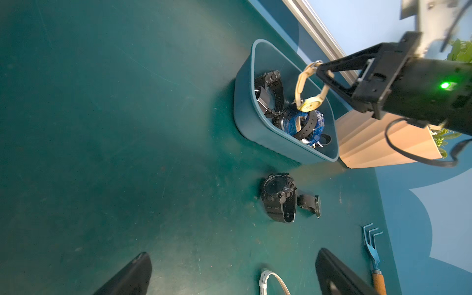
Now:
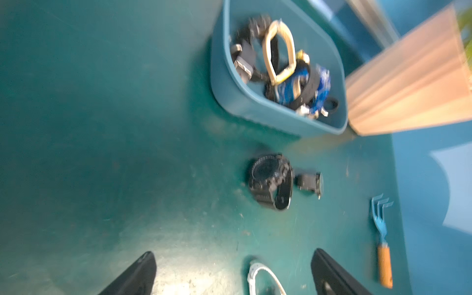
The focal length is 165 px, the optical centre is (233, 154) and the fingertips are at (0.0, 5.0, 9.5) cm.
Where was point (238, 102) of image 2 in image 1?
[256, 129]
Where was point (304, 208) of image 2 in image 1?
[306, 226]
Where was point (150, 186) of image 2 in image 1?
[185, 189]
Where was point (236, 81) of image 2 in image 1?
[258, 112]
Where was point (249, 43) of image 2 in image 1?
[264, 89]
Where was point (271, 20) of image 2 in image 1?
[280, 76]
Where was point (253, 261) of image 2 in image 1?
[263, 269]
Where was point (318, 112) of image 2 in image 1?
[315, 145]
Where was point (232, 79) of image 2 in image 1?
[255, 111]
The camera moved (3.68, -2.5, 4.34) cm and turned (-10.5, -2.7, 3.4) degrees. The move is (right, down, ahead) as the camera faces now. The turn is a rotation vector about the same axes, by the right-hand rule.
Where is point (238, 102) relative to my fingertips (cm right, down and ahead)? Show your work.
In image 1: (256, 129)
Lens distortion: small
With the camera's turn undone = (256, 129) rotated by (10.5, 2.7, -3.4) degrees = (263, 95)
Parallax in x = 263 − 238 = 25 px
Pixels from centre = 263 − 233 = 30 px
Depth = (focal length × move right − pixels from centre × move ahead) / parallax = (165 × 3.68 − 30 × 4.34) / 25 = (607.2 − 130.2) / 25 = 477 / 25 = 19.1 cm
Right of the camera ≈ 0.5 cm
Down from the camera ≈ -5.6 cm
Offset = (right, down, depth) − fingertips = (0.5, -5.6, 19.1) − (0.0, 5.0, 9.5) = (0.5, -10.6, 9.6) cm
Would the fingertips close on that exact spot? no
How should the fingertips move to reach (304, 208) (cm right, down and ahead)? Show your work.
In image 1: (306, 226)
Lens distortion: small, but non-square pixels can throw off triangulation
Depth by eye ≈ 28.5 cm
Right of the camera ≈ 12.2 cm
Down from the camera ≈ 8.8 cm
Offset = (right, down, depth) − fingertips = (12.2, 8.8, 28.5) − (0.0, 5.0, 9.5) = (12.2, 3.8, 19.0) cm
Would the fingertips close on that exact spot? no
